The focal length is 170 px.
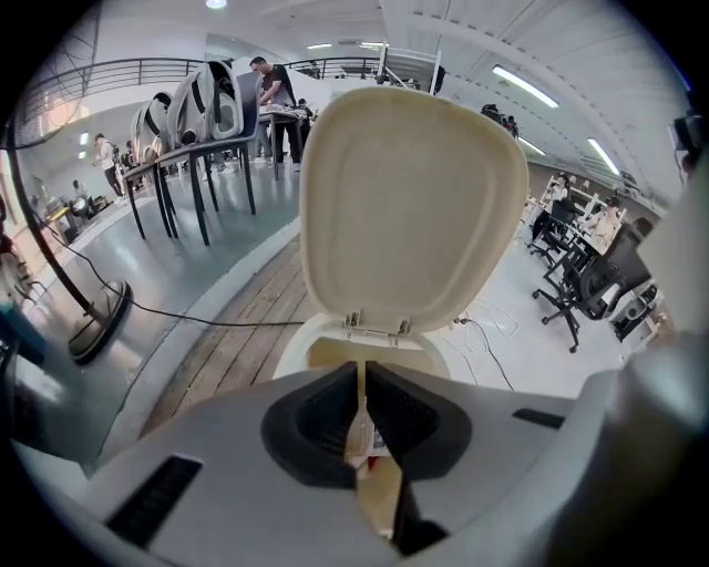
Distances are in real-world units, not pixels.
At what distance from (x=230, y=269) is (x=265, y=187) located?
1.149 m

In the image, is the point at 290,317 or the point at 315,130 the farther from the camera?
the point at 290,317

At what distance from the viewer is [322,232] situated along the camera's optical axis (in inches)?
5.69

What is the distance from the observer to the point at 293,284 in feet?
2.150

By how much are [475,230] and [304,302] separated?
57.3 centimetres

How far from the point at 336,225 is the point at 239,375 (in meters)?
0.499

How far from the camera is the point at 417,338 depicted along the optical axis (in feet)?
0.649

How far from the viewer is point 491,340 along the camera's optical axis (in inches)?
30.19

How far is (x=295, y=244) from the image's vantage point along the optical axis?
2.812 feet

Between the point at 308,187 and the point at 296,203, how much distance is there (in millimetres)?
1101

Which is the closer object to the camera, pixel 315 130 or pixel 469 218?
pixel 315 130

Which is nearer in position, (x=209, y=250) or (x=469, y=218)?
(x=469, y=218)

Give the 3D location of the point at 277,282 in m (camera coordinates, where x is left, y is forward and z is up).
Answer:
(0.329, 0.645, -0.006)

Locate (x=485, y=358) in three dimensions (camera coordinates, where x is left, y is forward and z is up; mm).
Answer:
(-653, 688, -394)

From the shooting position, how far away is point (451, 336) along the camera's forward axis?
77.4 cm

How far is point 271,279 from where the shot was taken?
65.3cm

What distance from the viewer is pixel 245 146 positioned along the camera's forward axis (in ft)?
1.926

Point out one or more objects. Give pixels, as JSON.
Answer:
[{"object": "raised lid", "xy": [410, 210]}]
